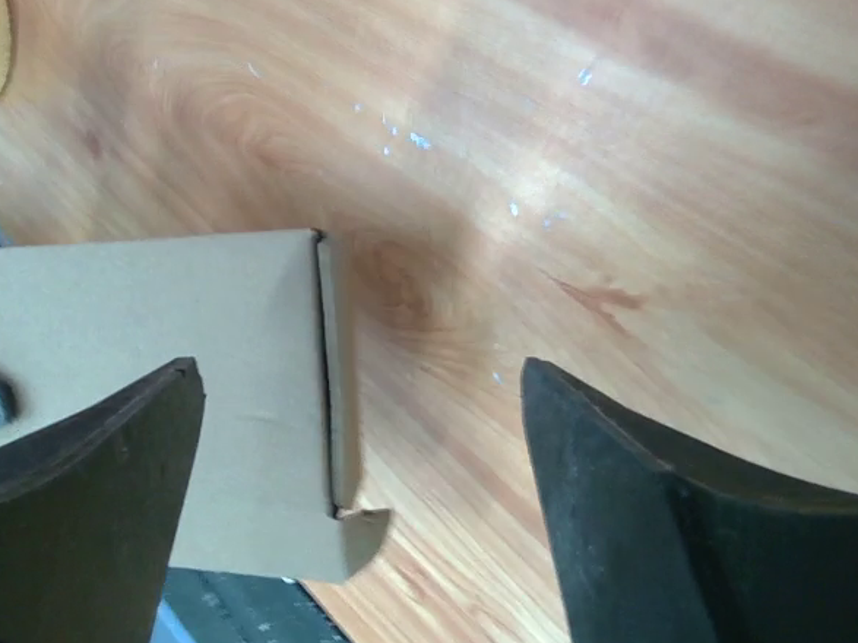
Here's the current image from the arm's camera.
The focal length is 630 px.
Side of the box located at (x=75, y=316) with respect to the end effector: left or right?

Left for the box located at (x=75, y=316).

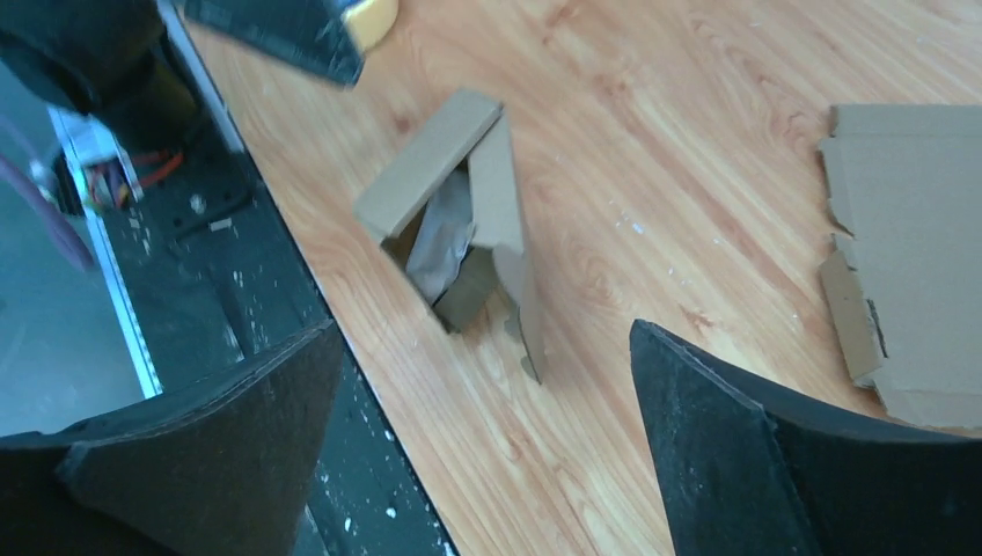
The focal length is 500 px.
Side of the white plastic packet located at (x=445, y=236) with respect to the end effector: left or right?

Left for the white plastic packet located at (x=445, y=236).

